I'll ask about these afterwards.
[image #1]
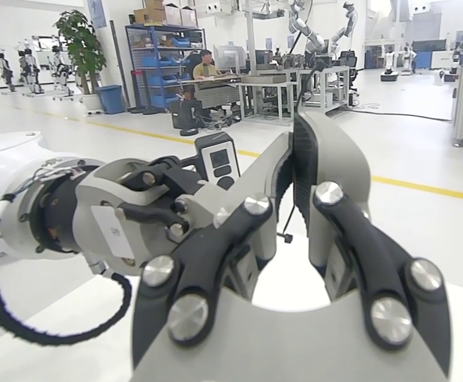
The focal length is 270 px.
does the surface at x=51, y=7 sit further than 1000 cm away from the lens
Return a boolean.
false

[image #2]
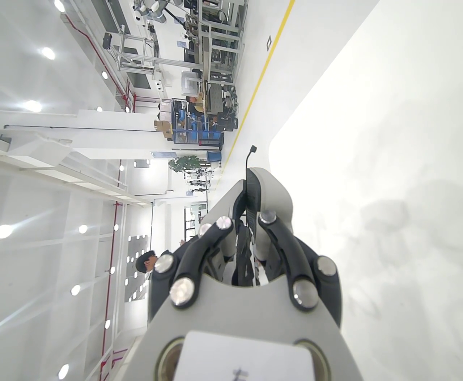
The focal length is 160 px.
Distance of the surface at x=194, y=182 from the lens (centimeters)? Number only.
687

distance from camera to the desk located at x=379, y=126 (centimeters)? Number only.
23

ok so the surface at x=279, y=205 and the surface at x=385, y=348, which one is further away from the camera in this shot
surface at x=385, y=348

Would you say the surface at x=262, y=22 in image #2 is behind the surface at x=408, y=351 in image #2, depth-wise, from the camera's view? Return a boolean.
true

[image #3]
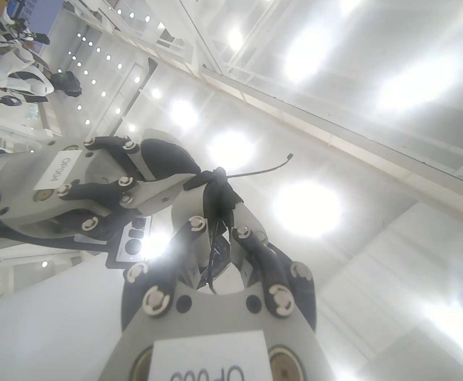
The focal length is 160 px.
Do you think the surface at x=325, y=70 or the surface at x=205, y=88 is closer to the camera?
surface at x=325, y=70

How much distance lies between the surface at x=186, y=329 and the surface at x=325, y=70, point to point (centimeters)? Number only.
344

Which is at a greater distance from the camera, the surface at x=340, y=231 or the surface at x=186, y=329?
surface at x=340, y=231

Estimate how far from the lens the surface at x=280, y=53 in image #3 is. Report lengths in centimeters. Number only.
279

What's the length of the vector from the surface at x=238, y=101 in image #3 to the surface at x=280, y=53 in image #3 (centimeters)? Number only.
101

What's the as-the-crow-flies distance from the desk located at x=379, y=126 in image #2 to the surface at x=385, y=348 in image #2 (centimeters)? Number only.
31

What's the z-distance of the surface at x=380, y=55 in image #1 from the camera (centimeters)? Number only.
539

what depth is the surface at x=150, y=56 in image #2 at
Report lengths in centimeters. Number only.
326

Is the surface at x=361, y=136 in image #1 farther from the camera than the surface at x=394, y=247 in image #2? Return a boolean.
true

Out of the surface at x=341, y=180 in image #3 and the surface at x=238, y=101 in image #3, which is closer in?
surface at x=341, y=180 in image #3

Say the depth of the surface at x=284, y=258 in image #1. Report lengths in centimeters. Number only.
54

